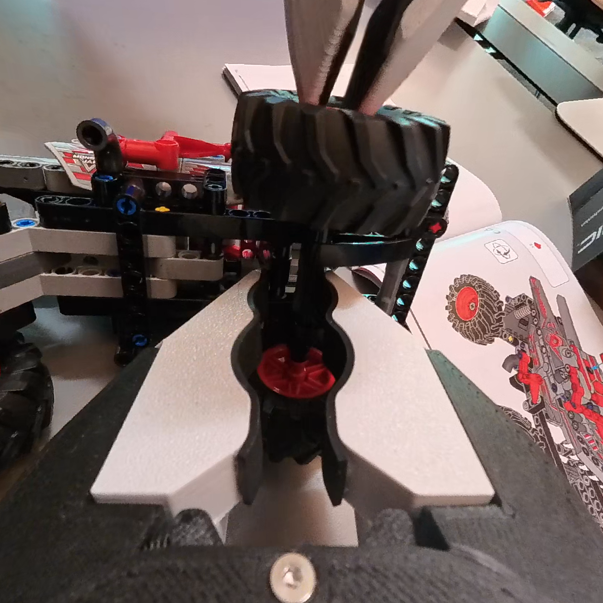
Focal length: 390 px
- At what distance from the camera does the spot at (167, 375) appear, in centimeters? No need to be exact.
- About 8 centimeters
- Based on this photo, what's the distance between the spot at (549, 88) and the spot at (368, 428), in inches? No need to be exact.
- About 19 inches
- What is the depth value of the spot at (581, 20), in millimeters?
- About 1820 millimeters
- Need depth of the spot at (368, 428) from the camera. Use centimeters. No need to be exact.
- About 7 centimeters
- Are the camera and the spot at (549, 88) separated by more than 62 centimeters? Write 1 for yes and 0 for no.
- 0
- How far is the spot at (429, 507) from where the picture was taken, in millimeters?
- About 62 millimeters
